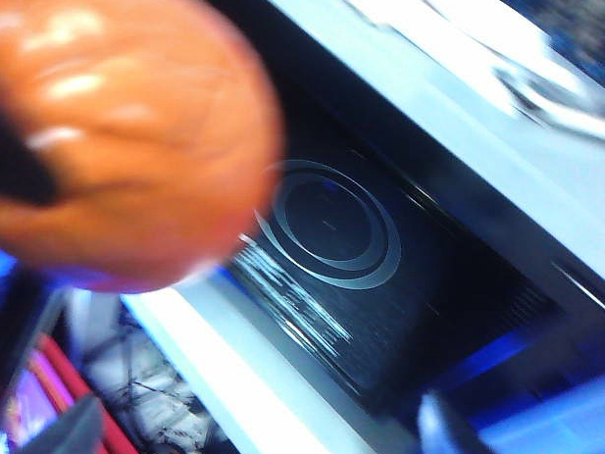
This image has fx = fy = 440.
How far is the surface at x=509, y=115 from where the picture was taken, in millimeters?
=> 264mm.
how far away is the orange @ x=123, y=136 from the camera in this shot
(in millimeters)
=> 81mm.
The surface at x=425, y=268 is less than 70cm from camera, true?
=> Yes.
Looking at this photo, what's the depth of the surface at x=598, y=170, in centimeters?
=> 26.9cm.
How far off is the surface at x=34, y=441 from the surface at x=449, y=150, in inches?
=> 7.6in.
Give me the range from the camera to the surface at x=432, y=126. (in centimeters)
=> 21.9cm.
